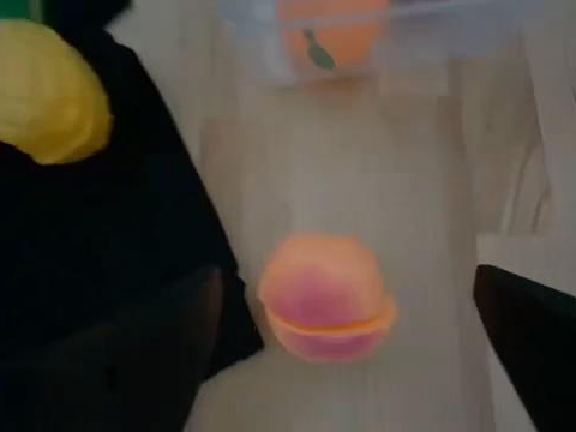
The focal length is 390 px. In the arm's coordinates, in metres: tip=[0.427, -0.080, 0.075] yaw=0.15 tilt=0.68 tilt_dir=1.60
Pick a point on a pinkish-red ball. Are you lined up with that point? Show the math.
Pinkish-red ball: at (327, 298)
Going straight down, the gripper lands at: (331, 304)
Gap right in the picture ≈ -0.002 m
Gap up in the picture ≈ 0.002 m
Picture right, in the arm's axes = (cos(yaw), sin(yaw)) = (cos(0.15), sin(0.15)) = (0.989, 0.149)
Picture up, in the arm's axes = (-sin(yaw), cos(yaw)) = (-0.149, 0.989)
Move = gap right × picture right + gap up × picture up = -0.002 × (0.989, 0.149) + 0.002 × (-0.149, 0.989) = (-0.002, 0.002) m
New position = tip + move = (0.427, -0.080) + (-0.002, 0.002) = (0.425, -0.078) m
Distance to move = √((-0.002)² + 0.002²) = 0.003 m
Lined up (within 0.02 m)? 0.003 < 0.02, so yes
